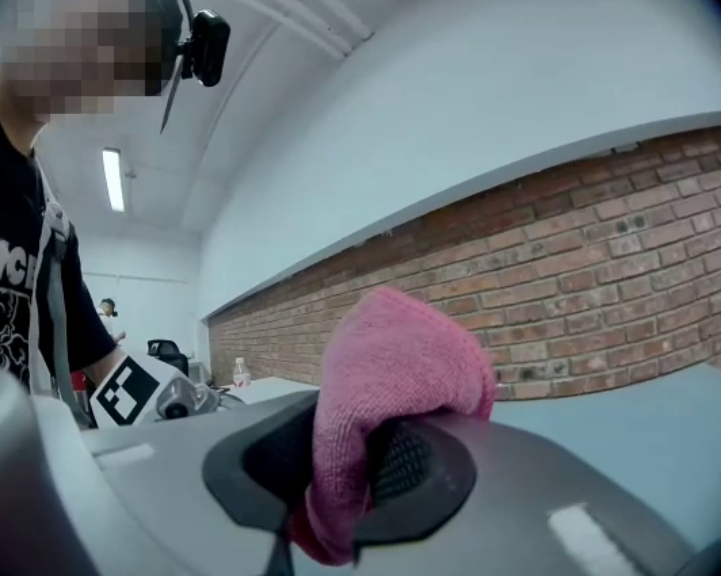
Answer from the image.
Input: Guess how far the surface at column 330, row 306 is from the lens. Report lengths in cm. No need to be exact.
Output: 107
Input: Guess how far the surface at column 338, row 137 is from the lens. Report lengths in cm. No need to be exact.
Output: 94
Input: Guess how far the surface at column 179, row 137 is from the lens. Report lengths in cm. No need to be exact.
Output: 157
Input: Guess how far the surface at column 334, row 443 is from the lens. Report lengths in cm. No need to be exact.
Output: 7
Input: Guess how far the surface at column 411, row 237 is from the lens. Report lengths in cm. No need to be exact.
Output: 79
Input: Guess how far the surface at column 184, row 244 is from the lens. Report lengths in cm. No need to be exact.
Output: 337
